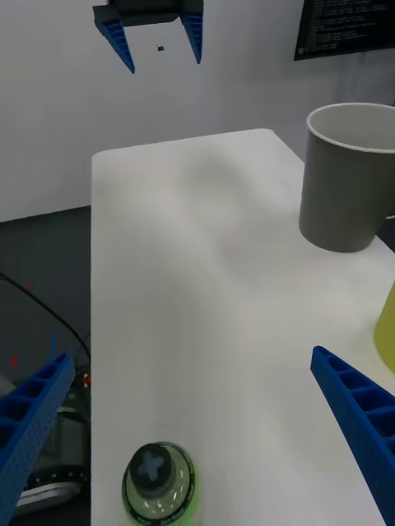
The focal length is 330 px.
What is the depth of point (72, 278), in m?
1.634
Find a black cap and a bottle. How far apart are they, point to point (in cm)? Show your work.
Black cap: at (150, 468), depth ≈ 21.5 cm
Bottle: at (158, 482), depth ≈ 21.1 cm
Offset in the image plane ≈ 0.9 cm
Depth offset = 21.5 - 21.1 = 0.4 cm
Total distance = √(offset in the image plane² + depth offset²) = √(0.9² + 0.4²) = 1.0 cm
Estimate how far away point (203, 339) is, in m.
0.526
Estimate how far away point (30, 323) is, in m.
1.447
